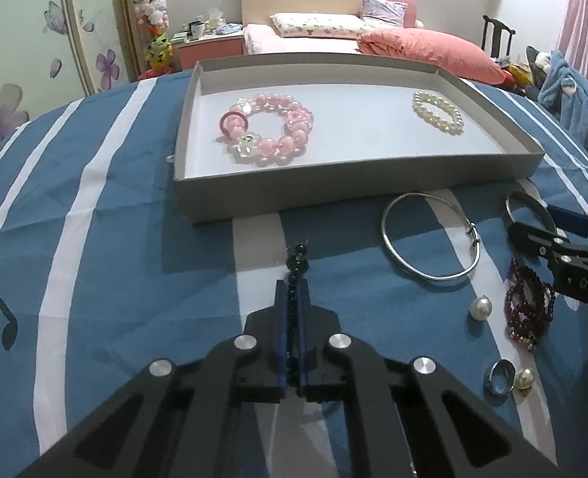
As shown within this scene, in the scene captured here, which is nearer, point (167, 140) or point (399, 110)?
point (167, 140)

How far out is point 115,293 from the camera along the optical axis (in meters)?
0.123

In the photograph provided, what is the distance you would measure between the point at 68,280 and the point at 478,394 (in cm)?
23.8

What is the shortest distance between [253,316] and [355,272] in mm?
65

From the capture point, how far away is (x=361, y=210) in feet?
0.538

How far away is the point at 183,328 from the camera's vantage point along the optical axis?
4.61 inches

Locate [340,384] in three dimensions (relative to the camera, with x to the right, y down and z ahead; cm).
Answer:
(1.3, 4.1, 6.8)

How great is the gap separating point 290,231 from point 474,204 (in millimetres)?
143

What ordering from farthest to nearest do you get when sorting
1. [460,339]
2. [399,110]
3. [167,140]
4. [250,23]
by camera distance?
[250,23]
[399,110]
[167,140]
[460,339]

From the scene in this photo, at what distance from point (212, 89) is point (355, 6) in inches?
85.56

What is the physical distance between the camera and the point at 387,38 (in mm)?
994

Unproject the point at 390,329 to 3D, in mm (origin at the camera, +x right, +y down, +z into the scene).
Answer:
(46, 44, 122)

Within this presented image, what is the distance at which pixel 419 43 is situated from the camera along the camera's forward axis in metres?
0.904

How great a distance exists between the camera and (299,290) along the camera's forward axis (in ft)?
0.366

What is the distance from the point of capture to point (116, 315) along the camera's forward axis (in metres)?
0.116

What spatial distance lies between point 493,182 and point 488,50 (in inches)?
107.28

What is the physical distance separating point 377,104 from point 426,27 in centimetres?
264.6

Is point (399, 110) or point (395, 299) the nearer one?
point (395, 299)

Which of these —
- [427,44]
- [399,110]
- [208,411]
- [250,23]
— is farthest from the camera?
[250,23]

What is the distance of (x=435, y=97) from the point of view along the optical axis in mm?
267

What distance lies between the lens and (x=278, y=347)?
0.263ft

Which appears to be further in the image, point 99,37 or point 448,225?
point 99,37

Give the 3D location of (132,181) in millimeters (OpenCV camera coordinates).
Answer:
(-119, -41, 173)
